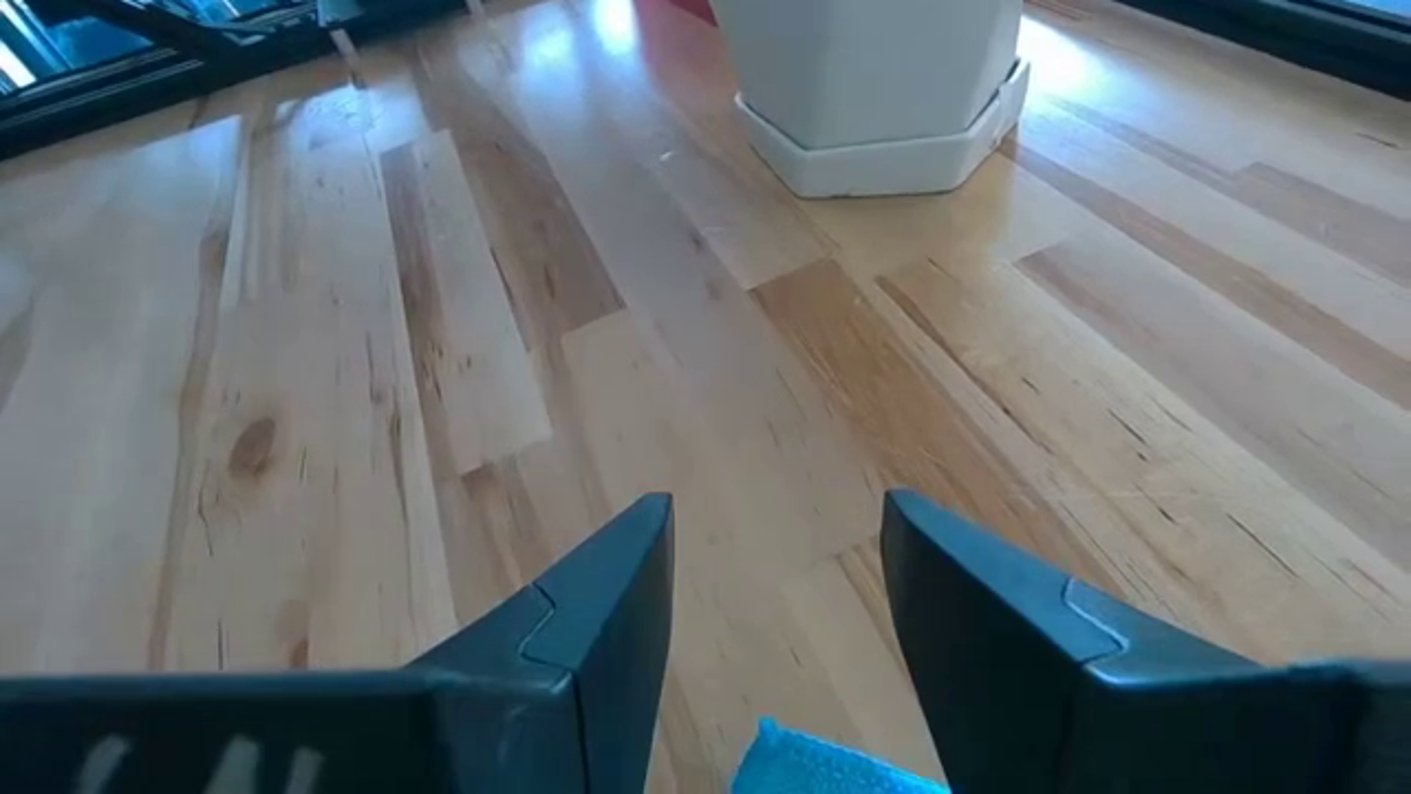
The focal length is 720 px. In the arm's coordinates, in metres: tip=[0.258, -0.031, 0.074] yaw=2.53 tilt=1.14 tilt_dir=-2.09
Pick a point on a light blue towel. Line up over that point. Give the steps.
Light blue towel: at (796, 764)
Going straight down, the gripper lands at: (831, 725)
Offset right in the image: about -0.007 m
Offset up in the image: about -0.012 m
Image right, in the arm's axes = (cos(yaw), sin(yaw)) = (cos(2.53), sin(2.53)) = (-0.819, 0.574)
Image up, in the arm's axes = (-sin(yaw), cos(yaw)) = (-0.574, -0.819)
Move = offset right * image right + offset up * image up = -0.007 * (-0.819, 0.574) + (-0.012) * (-0.574, -0.819) = (0.013, 0.006) m
New position = tip + move = (0.258, -0.031) + (0.013, 0.006) = (0.271, -0.025) m
Distance to move = sqrt(0.013^2 + 0.006^2) = 0.014 m
Lined up before moving (within 0.02 m)? 0.014 < 0.02, so yes
